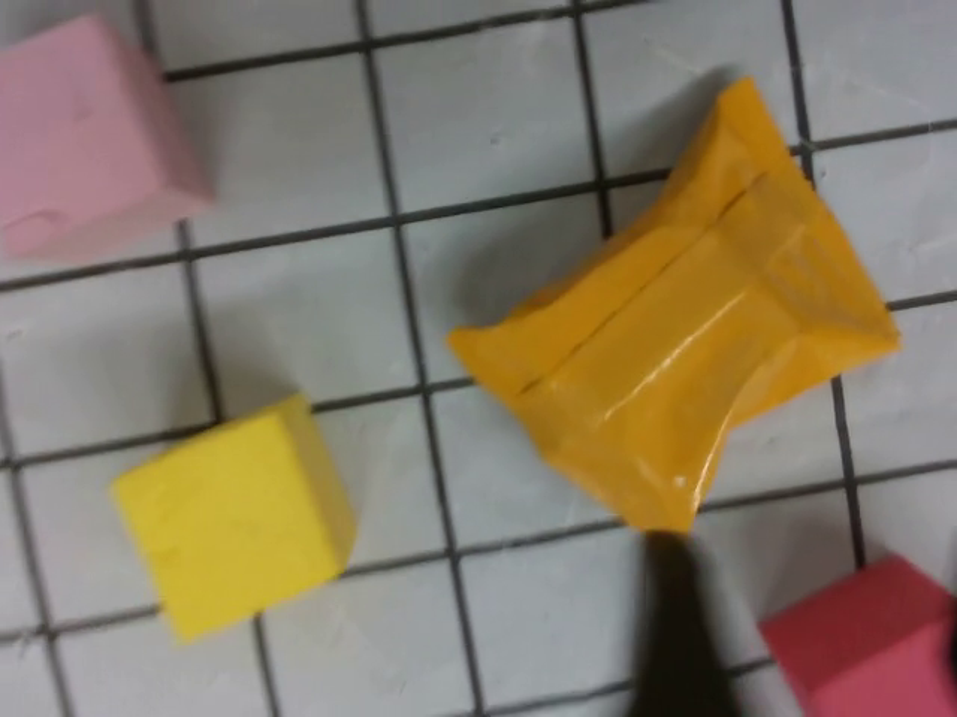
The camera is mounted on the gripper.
Quick one: tapping the red cube at x=875, y=644 to move it nearer the pink cube at x=90, y=135. right or left side, as seen in the image?
=> right
Would moving the gripper leftward in the image take it from the yellow cube at x=232, y=516 toward the red cube at x=875, y=644?
=> no
Looking at this photo directly, which side of the picture is the yellow cube at x=232, y=516 on, left or right?
=> left
Is the pink cube at x=90, y=135 neither right of the centre nor in the exact middle of the photo?
=> yes
